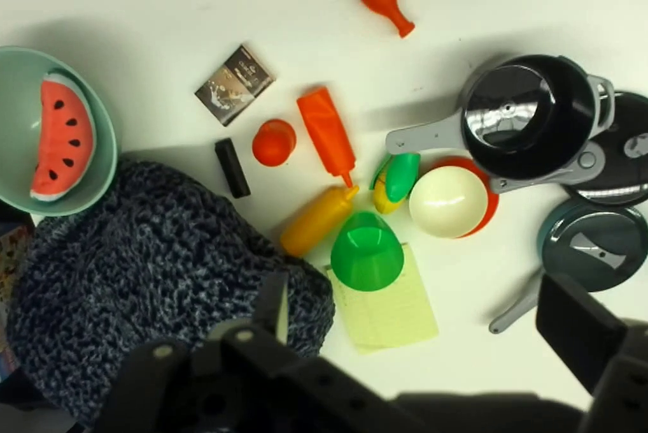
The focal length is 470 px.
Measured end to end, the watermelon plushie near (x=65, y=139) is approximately 11 cm.
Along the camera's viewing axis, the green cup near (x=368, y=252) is 54 cm out.
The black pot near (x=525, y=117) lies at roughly 48 cm from the camera.
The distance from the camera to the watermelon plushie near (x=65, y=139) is 49 cm.
